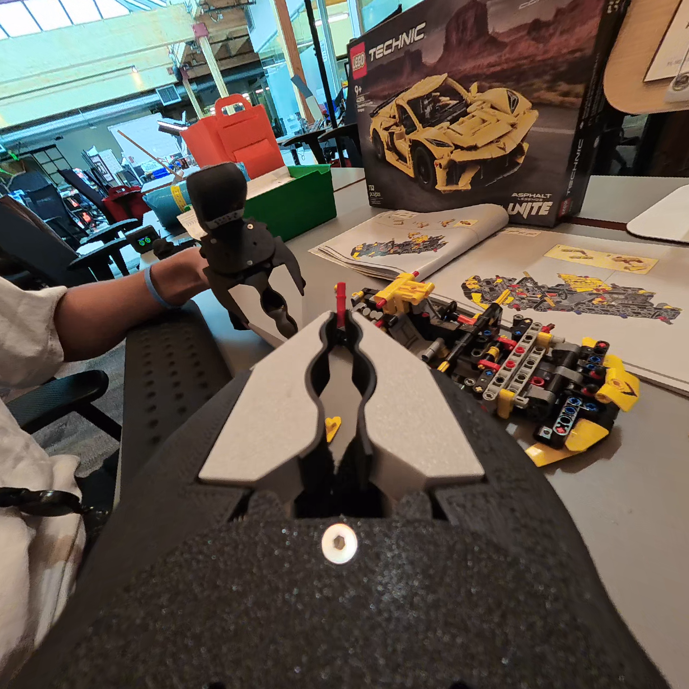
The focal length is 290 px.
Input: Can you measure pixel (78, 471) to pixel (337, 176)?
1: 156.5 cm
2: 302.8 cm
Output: 1
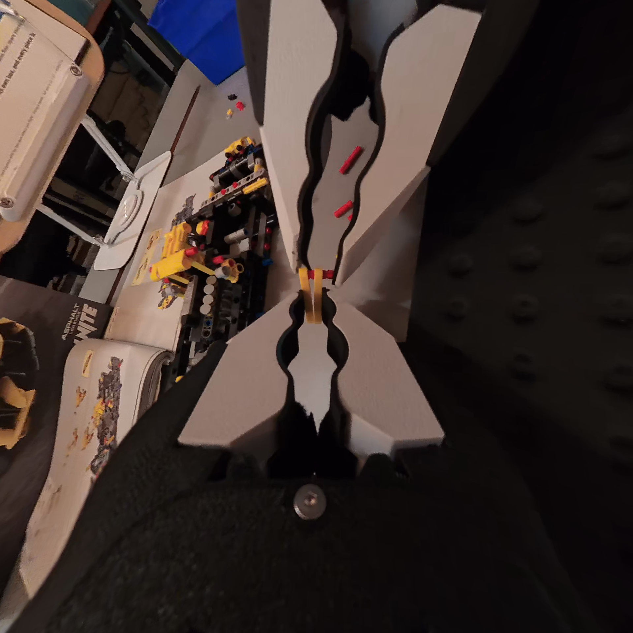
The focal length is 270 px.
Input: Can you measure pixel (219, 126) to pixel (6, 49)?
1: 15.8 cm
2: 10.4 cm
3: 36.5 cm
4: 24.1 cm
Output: 4
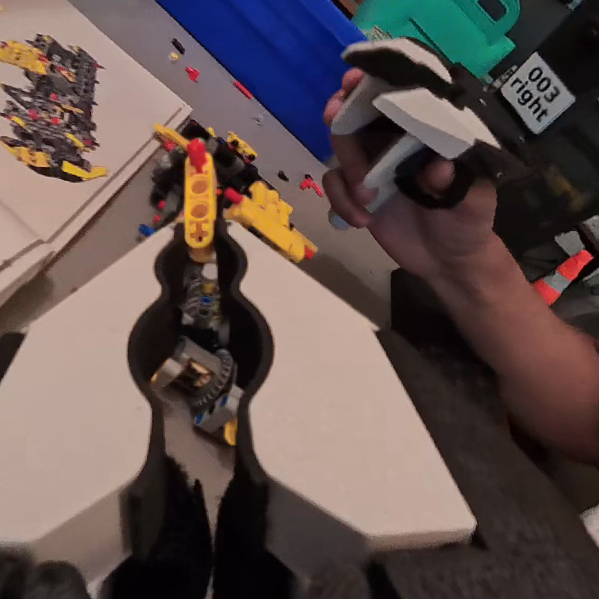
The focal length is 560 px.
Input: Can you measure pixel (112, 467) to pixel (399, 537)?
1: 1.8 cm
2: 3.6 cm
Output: 2
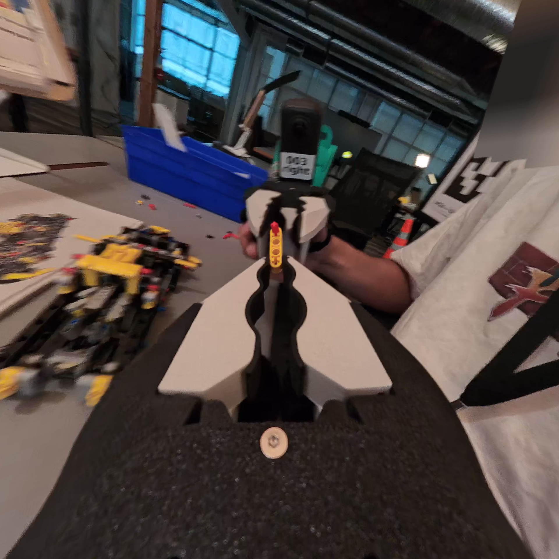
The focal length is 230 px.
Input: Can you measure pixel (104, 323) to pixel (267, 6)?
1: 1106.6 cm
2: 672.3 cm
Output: 2
